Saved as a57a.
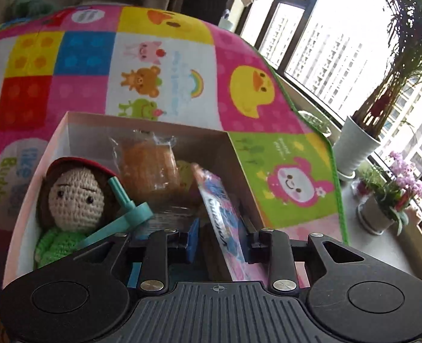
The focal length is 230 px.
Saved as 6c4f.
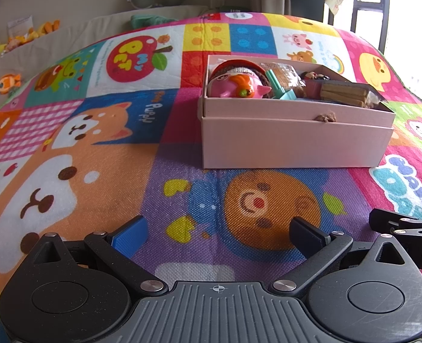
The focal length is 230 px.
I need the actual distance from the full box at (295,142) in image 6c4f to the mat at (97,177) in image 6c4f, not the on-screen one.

18.5 cm

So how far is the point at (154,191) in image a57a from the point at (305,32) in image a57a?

264.6 cm

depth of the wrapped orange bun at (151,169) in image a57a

20.6 cm

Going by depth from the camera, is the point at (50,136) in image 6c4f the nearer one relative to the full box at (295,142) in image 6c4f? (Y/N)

N

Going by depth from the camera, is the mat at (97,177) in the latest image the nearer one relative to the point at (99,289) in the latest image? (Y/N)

N

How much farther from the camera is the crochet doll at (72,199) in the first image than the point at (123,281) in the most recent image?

8.2 cm

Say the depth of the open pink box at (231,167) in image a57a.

23.8 cm

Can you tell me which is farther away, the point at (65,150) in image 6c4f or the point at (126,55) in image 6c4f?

the point at (126,55) in image 6c4f

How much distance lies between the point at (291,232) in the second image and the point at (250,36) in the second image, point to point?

44.1 cm

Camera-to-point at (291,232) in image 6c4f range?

13.7 cm

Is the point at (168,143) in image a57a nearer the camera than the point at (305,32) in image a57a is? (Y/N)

Y

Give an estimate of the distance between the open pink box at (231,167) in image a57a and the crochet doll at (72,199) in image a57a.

15.8 cm

